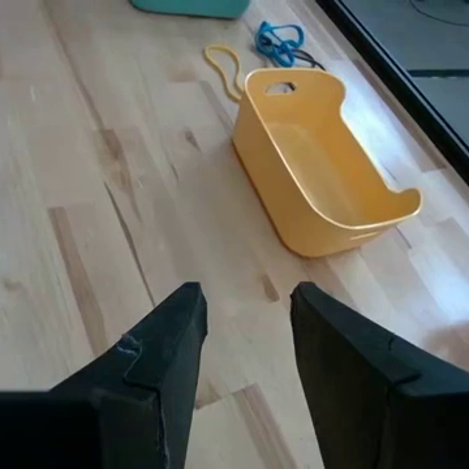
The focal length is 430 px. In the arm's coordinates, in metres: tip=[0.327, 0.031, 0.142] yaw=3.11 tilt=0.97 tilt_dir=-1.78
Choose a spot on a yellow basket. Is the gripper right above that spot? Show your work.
Yellow basket: pixel (334, 206)
Where the gripper would land: (164, 414)
Offset right in the image ≈ 0.134 m
Offset up in the image ≈ 0.171 m
Image right, in the arm's axes = (cos(yaw), sin(yaw)) = (cos(3.11), sin(3.11)) = (-1.000, 0.032)
Image up, in the arm's axes = (-sin(yaw), cos(yaw)) = (-0.032, -1.000)
Move = offset right · image right + offset up · image up = 0.134 · (-1.000, 0.032) + 0.171 · (-0.032, -1.000) = (-0.139, -0.167) m
Goal = tip + move = (0.327, 0.031) + (-0.139, -0.167) = (0.188, -0.136) m
Distance to move = √((-0.139)² + (-0.167)²) = 0.217 m
Lined up (within 0.02 m)? 0.217 ≥ 0.02, so no
